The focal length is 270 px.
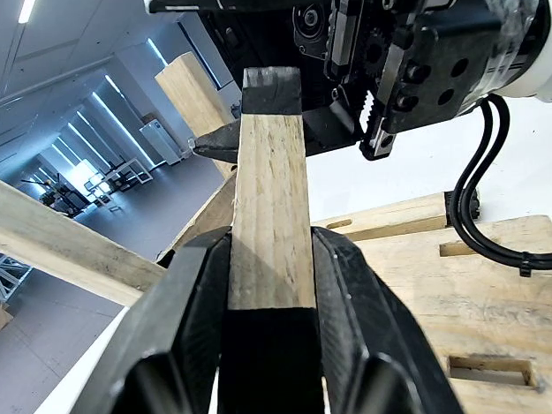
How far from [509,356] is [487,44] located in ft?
0.500

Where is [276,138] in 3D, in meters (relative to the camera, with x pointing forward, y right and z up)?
(0.119, 0.000, 0.030)

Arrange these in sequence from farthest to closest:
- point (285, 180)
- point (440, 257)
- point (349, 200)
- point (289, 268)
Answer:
point (349, 200), point (440, 257), point (285, 180), point (289, 268)

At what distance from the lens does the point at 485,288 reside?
17.1cm

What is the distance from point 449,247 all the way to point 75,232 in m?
0.246

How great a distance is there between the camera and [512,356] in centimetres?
13.7

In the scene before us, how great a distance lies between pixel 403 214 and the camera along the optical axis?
0.879 feet

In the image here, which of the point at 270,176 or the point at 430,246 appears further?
the point at 430,246

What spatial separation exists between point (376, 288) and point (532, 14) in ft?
0.441

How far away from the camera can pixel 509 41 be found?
111 millimetres

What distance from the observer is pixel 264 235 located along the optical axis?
92 mm

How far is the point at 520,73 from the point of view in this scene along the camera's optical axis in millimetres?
126

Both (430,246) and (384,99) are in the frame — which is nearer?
(384,99)

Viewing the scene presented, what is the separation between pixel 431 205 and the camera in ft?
0.843

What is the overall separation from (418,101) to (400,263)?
144 millimetres

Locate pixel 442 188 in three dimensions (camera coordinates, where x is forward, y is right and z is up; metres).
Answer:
(0.298, 0.184, 0.020)

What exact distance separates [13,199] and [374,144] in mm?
168

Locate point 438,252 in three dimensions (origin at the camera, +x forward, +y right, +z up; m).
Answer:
(0.209, 0.128, -0.036)

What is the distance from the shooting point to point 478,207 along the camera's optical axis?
248 millimetres

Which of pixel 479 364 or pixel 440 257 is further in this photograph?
pixel 440 257

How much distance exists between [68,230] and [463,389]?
209 millimetres

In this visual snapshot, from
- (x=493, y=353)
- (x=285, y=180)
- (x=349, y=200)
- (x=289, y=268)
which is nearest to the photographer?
(x=289, y=268)

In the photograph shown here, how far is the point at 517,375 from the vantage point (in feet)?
0.445
